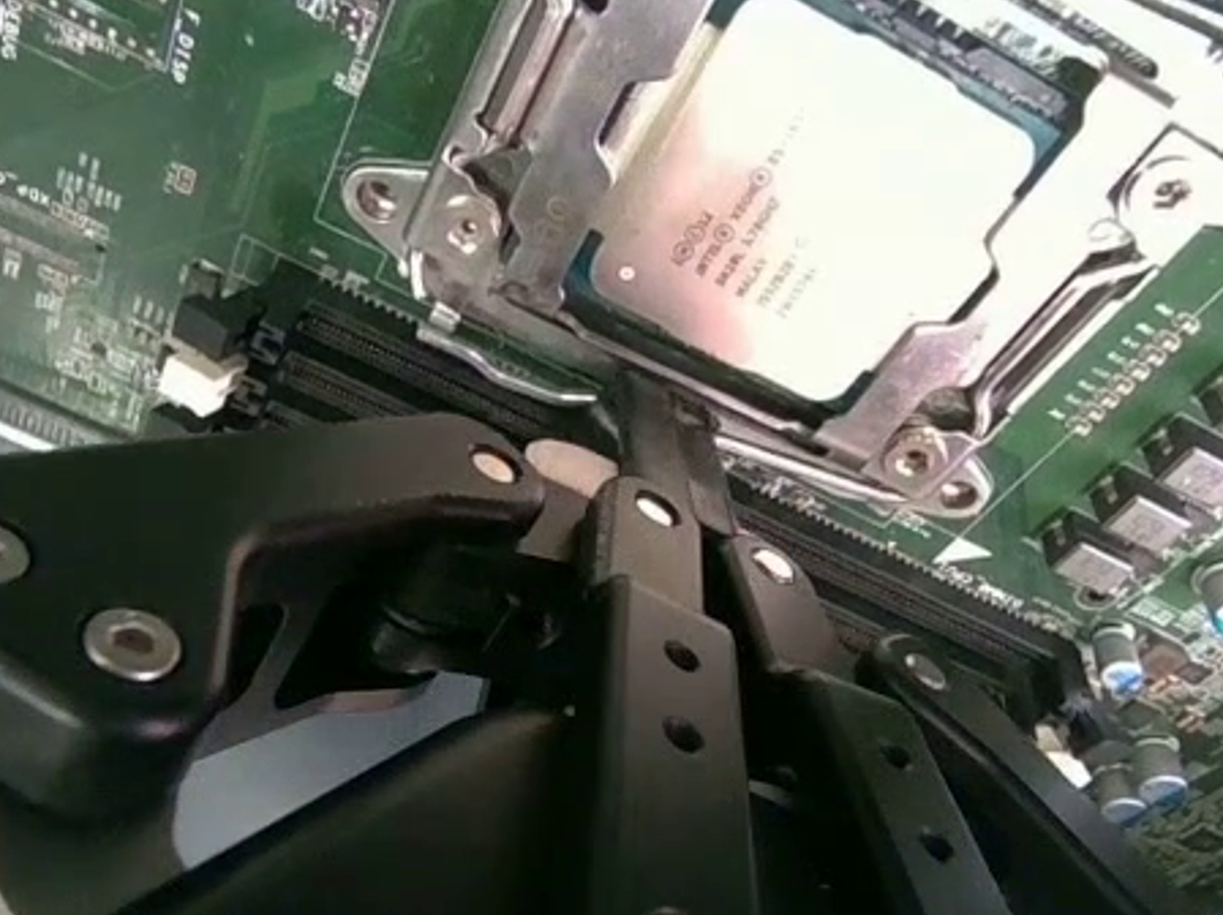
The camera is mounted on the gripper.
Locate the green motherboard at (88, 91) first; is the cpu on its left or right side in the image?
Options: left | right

right

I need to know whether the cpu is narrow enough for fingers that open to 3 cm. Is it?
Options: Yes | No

No

